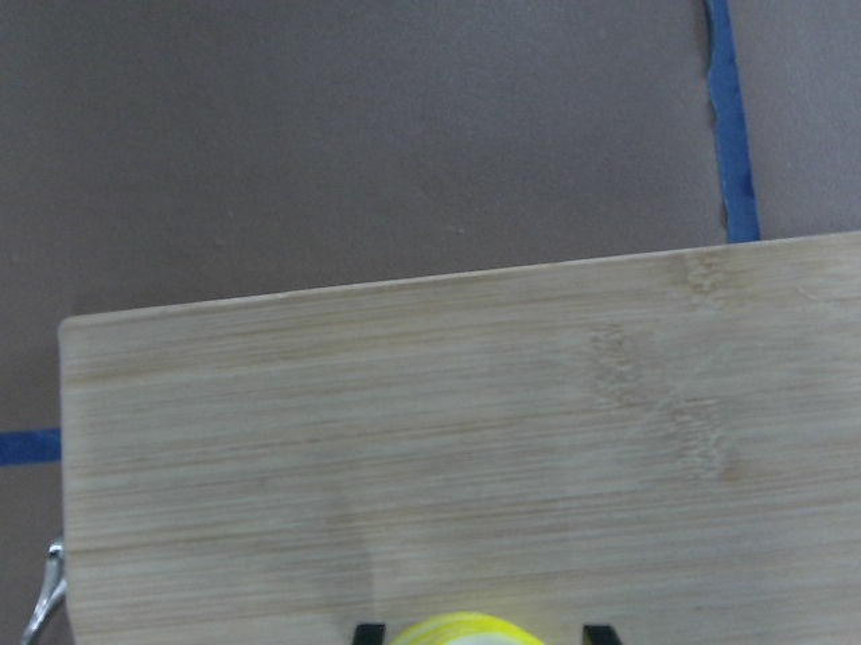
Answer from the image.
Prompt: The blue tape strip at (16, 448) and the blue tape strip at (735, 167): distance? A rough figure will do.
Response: 25 cm

